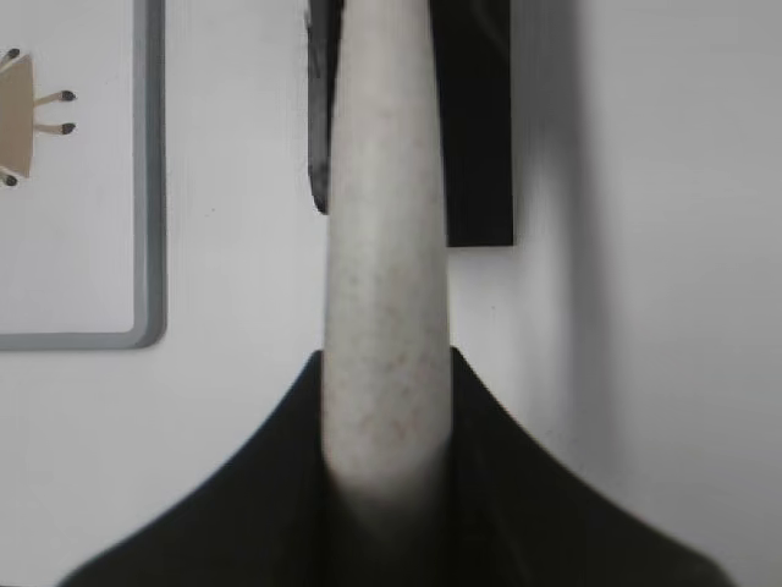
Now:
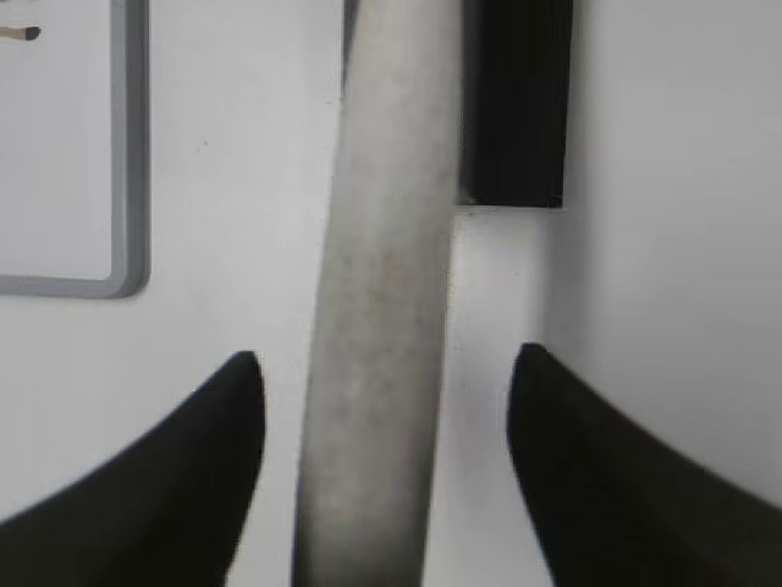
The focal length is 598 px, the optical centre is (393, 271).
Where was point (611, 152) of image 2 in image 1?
[557, 196]
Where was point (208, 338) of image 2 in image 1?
[219, 380]
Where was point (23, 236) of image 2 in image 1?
[57, 299]
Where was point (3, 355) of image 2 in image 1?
[36, 408]
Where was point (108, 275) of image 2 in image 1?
[130, 328]
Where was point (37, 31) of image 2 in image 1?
[72, 126]
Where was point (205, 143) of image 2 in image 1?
[214, 210]
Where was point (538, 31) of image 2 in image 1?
[487, 101]
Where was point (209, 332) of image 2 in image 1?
[220, 374]
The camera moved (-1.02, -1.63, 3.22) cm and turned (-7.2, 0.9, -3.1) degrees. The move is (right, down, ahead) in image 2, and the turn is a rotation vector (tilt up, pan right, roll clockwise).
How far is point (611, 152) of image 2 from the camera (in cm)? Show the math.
In image 1: (557, 196)
Lens distortion: small
With the camera's turn undone = (557, 196) rotated by (7.2, -0.9, 3.1) degrees = (557, 128)
Disparity in x = 557 - 611 = -54 px
Pixels from centre = 557 - 393 = 164 px
Depth = (focal length * move right - pixels from centre * move ahead) / disparity = (598 * (-1.02) - 164 * 3.22) / (-54) = (-609.96 - 528.08) / (-54) = -1138.04 / (-54) = 21.1 cm
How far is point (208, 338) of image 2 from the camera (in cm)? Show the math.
In image 1: (219, 380)
Lens distortion: small
With the camera's turn undone = (219, 380) rotated by (7.2, -0.9, 3.1) degrees = (208, 294)
Disparity in y = 294 - 338 = -44 px
Pixels from centre = 294 - 271 = 23 px
Depth = (focal length * move down - pixels from centre * move ahead) / disparity = (598 * (-1.63) - 23 * 3.22) / (-44) = (-974.74 - 74.06) / (-44) = -1048.8 / (-44) = 23.8 cm
